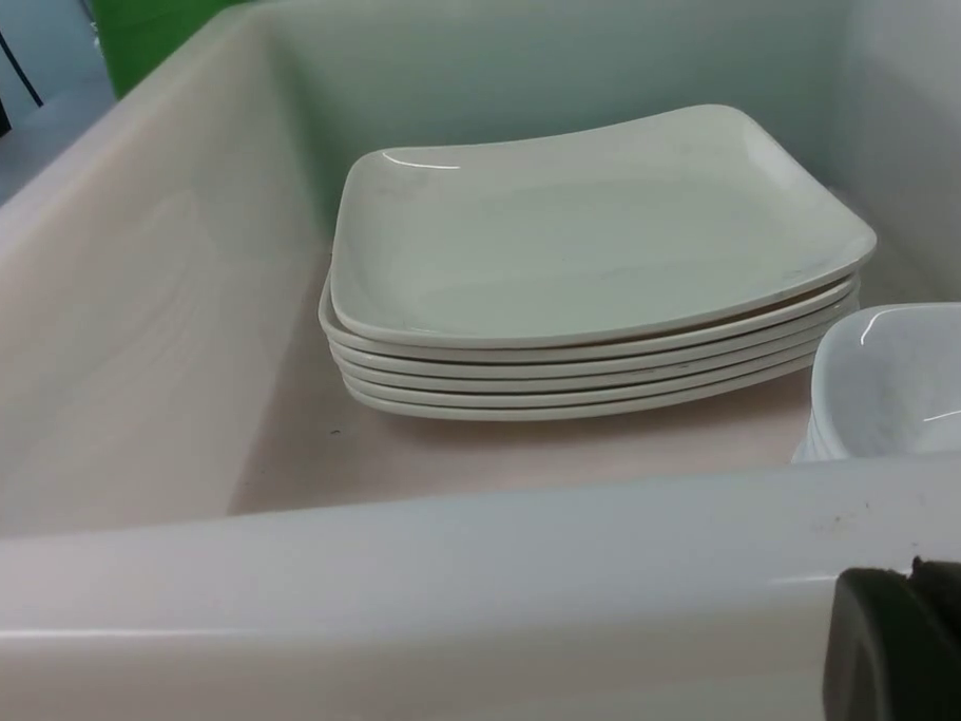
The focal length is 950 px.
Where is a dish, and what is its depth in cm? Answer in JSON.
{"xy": [627, 230], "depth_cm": 49.0}
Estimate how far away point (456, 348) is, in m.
0.37
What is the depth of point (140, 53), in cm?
53.0
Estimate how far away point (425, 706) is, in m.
0.15
